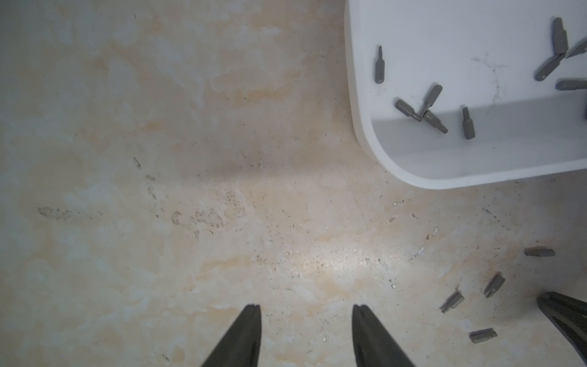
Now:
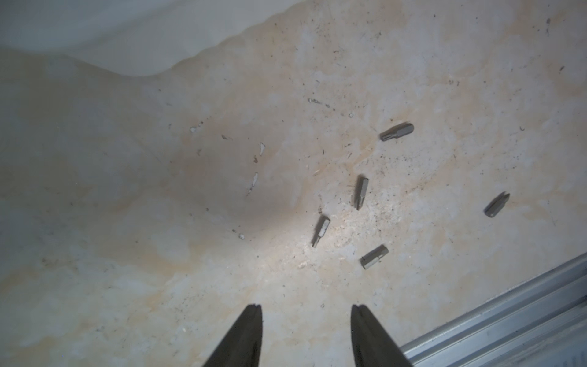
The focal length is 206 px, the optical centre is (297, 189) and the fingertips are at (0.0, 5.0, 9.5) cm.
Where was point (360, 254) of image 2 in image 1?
[472, 329]
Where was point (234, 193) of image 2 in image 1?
[402, 255]
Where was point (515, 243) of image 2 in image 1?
out of view
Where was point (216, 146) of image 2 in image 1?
[406, 219]
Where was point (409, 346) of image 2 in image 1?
out of view
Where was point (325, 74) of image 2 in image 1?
[502, 195]
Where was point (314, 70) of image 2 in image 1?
[496, 190]
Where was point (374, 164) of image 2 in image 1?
[510, 268]
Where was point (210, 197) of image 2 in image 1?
[385, 252]
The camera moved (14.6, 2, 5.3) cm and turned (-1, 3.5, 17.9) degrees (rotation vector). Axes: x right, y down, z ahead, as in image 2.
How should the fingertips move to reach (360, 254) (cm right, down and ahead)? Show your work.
In image 1: (472, 329)
Lens distortion: small
Corrected for the turn = (472, 329) rotated by (1, -3.5, -17.9) degrees = (481, 262)
Parallax in x = 481 - 360 = 121 px
Pixels from centre = 481 - 297 = 184 px
Depth = (focal length × move right - pixels from centre × move ahead) / parallax = (206 × 14.6 - 184 × 5.3) / 121 = (3007.6 - 975.2) / 121 = 2032.4 / 121 = 16.8 cm
Right of the camera ≈ 5.2 cm
Down from the camera ≈ 5.0 cm
From the fingertips = (right, down, depth) - fingertips = (5.2, 5.0, 16.8) - (0.0, 5.0, 9.5) = (5.2, 0.0, 7.3) cm
If I closed now, would that point be between the fingertips? no
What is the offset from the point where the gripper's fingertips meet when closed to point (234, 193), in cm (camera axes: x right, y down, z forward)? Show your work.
In image 1: (402, 255)
Lens distortion: small
Corrected for the turn = (402, 255) rotated by (1, -3.5, -17.9) degrees = (400, 217)
Parallax in x = 400 - 234 = 166 px
Pixels from centre = 400 - 297 = 103 px
Depth = (focal length × move right - pixels from centre × move ahead) / parallax = (206 × 14.6 - 103 × 5.3) / 166 = (3007.6 - 545.9) / 166 = 2461.7 / 166 = 14.8 cm
Right of the camera = (x - centre x) × depth / focal length = (234 - 297) × 14.8 / 206 = -4.5 cm
Down from the camera = (y - centre y) × depth / focal length = (193 - 189) × 14.8 / 206 = 0.3 cm
From the fingertips = (right, down, depth) - fingertips = (-4.5, 0.3, 14.8) - (0.0, 5.0, 9.5) = (-4.5, -4.7, 5.3) cm
If I closed now, would that point be between the fingertips? no
